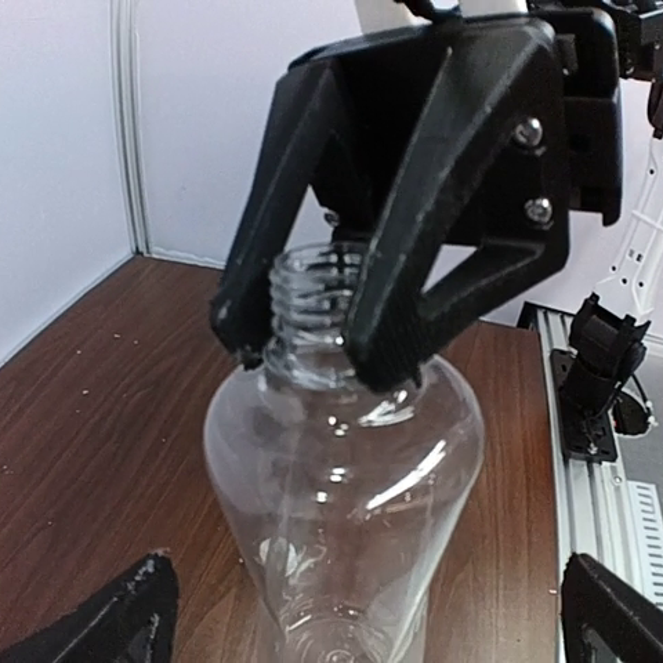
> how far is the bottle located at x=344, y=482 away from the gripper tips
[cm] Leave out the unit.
2.8
